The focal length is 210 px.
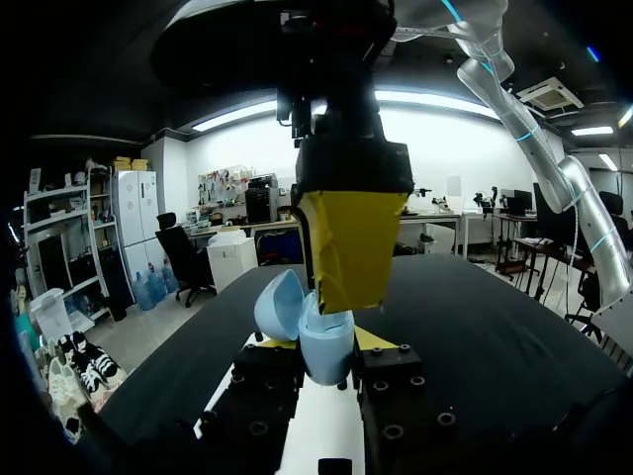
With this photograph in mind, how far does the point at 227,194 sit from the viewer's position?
9.999ft

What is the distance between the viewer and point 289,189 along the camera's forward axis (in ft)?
9.849

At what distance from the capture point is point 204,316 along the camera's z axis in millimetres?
352

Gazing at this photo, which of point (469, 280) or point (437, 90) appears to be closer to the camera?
point (469, 280)

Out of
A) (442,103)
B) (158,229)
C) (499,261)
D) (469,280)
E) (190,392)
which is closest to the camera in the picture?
(190,392)

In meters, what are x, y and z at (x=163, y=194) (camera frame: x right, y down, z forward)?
(-2.726, -0.893, 2.506)

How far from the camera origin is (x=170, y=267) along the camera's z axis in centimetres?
234.6

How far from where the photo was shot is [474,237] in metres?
3.022

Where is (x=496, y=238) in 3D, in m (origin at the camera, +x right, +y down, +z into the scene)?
(2.960, -0.184, 2.890)

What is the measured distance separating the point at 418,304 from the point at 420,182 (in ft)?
9.712

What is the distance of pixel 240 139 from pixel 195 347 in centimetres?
353.2

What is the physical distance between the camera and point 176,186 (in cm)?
280.7

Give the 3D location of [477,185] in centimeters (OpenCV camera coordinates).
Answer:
(242.7, -105.9, 273.3)

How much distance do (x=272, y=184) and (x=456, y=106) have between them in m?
3.108

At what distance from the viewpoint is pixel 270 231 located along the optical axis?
2.839m

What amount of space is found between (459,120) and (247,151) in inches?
141.84

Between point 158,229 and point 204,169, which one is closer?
point 158,229

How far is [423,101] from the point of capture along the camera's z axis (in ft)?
7.495

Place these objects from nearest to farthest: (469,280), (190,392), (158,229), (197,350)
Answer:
(190,392), (197,350), (469,280), (158,229)

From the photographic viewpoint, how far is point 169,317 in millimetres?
1701

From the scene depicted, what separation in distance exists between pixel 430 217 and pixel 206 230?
302.3 cm

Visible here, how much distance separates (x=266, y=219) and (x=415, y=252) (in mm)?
2142

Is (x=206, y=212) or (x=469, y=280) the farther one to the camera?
(x=206, y=212)
